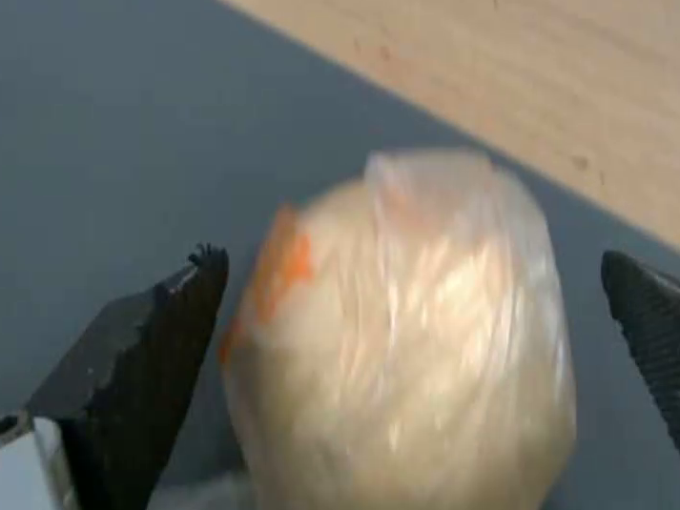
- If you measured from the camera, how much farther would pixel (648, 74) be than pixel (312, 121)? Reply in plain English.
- Pixel (648, 74) is farther from the camera than pixel (312, 121) by 56mm.
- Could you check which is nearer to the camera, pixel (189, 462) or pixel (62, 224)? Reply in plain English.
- For pixel (189, 462) versus pixel (62, 224), closer to the camera is pixel (189, 462).
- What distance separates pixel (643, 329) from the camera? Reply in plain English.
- From where the picture was taken, pixel (643, 329) is about 104mm away.
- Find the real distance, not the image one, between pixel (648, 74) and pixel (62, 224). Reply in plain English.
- Pixel (62, 224) lies at a distance from pixel (648, 74) of about 268mm.
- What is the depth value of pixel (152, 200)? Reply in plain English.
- The camera is separated from pixel (152, 200) by 148mm.
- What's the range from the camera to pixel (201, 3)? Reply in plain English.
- The z-distance from the camera to pixel (201, 3) is 201mm.
